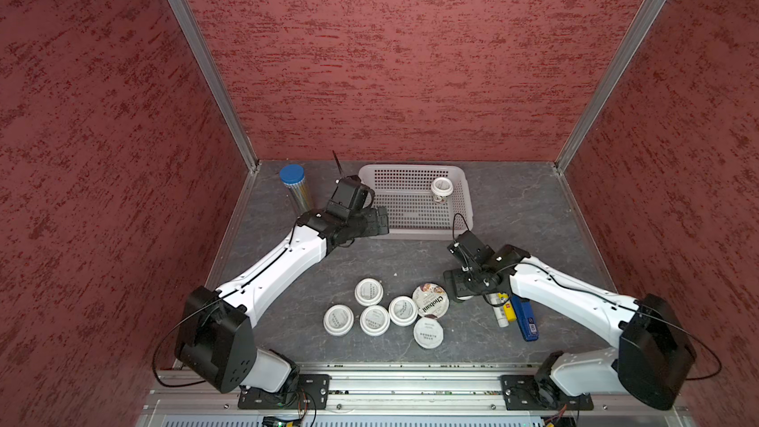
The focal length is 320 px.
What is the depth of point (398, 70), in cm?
97.9
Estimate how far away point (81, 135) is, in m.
0.58
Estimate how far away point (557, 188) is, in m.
1.17
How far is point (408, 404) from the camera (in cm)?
74.5
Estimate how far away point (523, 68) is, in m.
0.97
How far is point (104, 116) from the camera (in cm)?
62.9
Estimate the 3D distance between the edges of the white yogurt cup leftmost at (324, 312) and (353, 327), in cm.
8.1
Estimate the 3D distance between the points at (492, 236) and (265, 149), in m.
0.88
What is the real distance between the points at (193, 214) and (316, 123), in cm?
47.5
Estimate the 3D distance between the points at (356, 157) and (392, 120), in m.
0.23
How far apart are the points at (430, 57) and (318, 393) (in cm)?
92.2
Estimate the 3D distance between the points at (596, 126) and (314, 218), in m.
0.99
